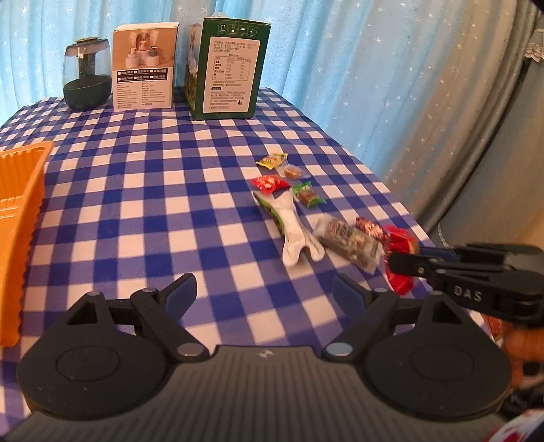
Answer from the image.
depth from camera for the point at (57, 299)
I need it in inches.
Roughly 6.7 inches
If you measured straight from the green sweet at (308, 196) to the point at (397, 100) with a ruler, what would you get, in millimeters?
Roughly 769 millimeters
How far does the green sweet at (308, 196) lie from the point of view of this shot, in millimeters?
Roughly 335 millimeters
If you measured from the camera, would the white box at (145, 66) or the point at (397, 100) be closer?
The white box at (145, 66)
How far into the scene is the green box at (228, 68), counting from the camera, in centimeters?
Roughly 40.5 centimeters
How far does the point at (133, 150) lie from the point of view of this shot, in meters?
Roughly 0.351 meters
